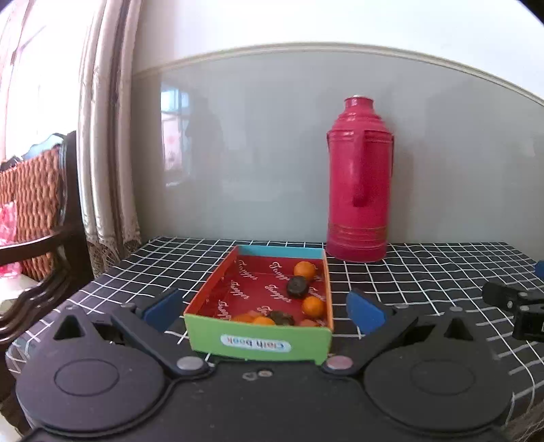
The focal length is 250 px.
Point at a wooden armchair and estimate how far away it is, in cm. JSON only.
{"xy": [65, 260], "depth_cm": 64.9}
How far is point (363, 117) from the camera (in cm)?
47.1
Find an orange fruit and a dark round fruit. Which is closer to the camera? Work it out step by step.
Orange fruit: at (312, 306), depth ≈ 35.1 cm
Dark round fruit: at (297, 286), depth ≈ 40.8 cm
Compare the depths: 35.1 < 40.8
Closer: orange fruit
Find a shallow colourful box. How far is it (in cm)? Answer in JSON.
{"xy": [250, 279], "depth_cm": 47.4}
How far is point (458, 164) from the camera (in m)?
0.56
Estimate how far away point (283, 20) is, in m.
0.56
